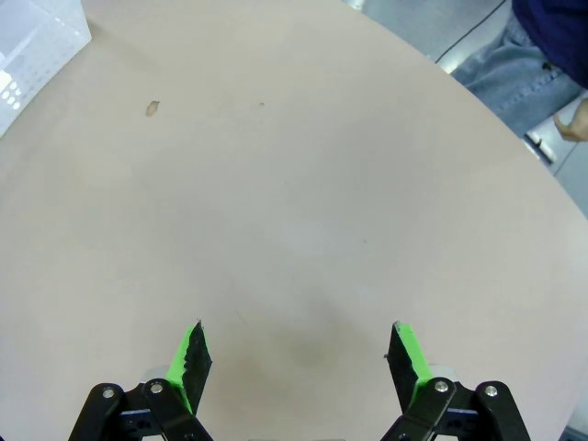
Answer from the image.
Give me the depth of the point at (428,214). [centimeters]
~27.8 centimetres
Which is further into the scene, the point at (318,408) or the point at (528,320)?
The point at (528,320)
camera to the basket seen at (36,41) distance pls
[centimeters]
~19.5 centimetres
